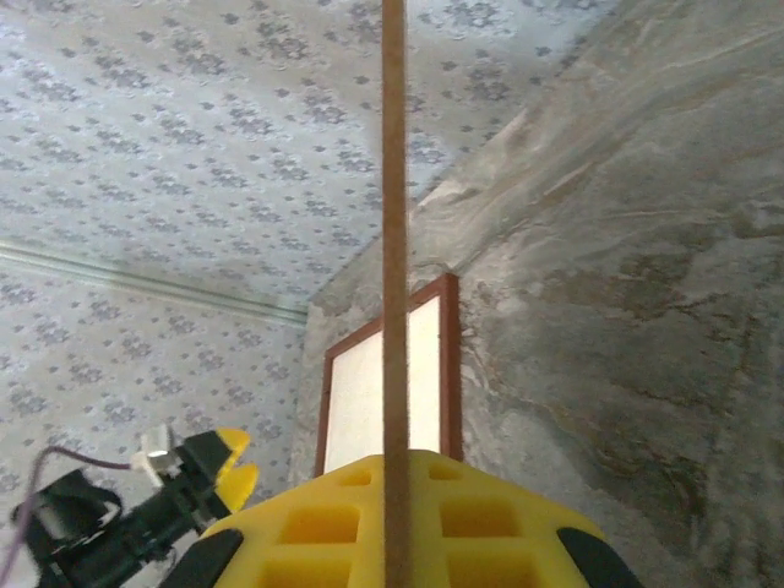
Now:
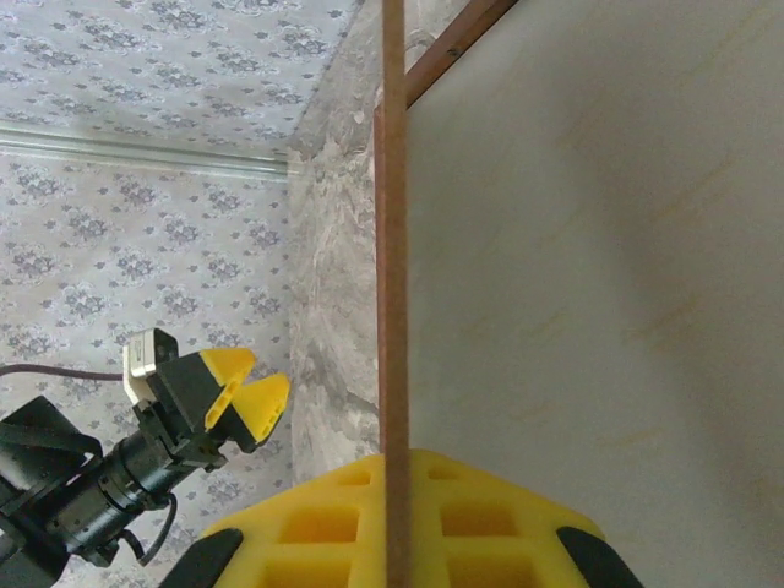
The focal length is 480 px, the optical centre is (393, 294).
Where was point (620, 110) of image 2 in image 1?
[550, 333]
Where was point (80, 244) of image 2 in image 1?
[127, 361]
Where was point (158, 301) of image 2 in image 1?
[180, 418]
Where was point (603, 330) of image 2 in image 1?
[542, 446]
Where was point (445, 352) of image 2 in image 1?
hidden
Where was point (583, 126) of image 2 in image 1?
[532, 337]
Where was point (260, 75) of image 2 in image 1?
[307, 253]
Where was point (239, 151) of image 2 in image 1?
[269, 300]
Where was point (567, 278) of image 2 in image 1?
[523, 418]
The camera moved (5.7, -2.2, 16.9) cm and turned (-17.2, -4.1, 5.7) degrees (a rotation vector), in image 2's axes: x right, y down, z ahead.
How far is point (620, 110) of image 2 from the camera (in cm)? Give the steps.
In image 1: (550, 333)
Lens distortion: small
Corrected for the turn = (550, 333) rotated by (17.2, 4.1, -5.7) degrees = (590, 168)
Parallax in y = 168 - 110 = 58 px
Pixels from centre = 168 - 294 = -126 px
Depth = (focal length * move down - pixels from centre * move ahead) / parallax = (480 * (-2.2) - (-126) * 16.9) / 58 = (-1056 - (-2129.4)) / 58 = 1073.4 / 58 = 18.5 cm
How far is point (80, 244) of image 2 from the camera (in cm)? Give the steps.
In image 1: (127, 361)
Lens distortion: small
Corrected for the turn = (127, 361) rotated by (17.2, 4.1, -5.7) degrees = (172, 240)
Parallax in x = 172 - 80 = 92 px
Pixels from centre = 172 - 393 = -221 px
Depth = (focal length * move right - pixels from centre * move ahead) / parallax = (480 * 5.7 - (-221) * 16.9) / 92 = (2736 - (-3734.9)) / 92 = 6470.9 / 92 = 70.3 cm
